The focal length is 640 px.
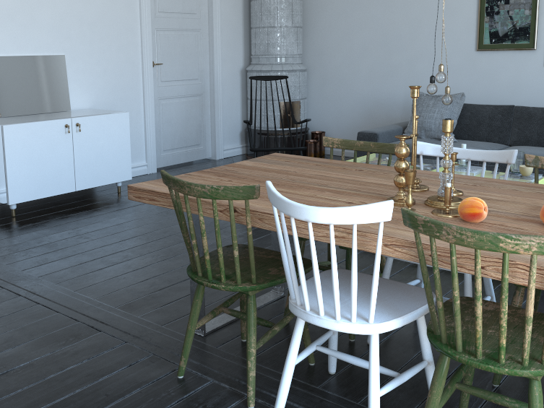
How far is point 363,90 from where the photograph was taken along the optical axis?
284 inches

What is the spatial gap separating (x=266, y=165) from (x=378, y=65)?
14.3 feet

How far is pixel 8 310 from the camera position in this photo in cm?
317

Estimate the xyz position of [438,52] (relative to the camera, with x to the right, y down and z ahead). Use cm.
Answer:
(173, -157, 657)

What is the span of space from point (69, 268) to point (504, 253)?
9.20 feet

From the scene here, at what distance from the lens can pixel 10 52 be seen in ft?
16.9

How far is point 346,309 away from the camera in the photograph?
2.08 m

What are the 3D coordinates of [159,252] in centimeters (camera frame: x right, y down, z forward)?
(-72, 31, 406)

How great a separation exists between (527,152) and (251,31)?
364 cm

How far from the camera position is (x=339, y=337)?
289 cm

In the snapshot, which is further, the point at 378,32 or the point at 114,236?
the point at 378,32

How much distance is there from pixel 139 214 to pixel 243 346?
7.86 feet

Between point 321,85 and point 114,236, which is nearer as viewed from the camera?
point 114,236

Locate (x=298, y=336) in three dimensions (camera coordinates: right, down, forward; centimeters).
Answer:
(9, 45, 220)

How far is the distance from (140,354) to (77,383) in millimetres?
310

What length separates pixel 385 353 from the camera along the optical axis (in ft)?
9.02

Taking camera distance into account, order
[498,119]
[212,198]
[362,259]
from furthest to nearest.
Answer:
[498,119], [362,259], [212,198]

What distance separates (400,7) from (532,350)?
5.55 metres

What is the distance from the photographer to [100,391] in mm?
2440

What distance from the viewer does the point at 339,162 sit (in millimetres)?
3121

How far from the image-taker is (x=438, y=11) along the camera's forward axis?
21.3 feet

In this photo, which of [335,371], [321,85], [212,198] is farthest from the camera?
[321,85]

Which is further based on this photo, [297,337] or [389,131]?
[389,131]
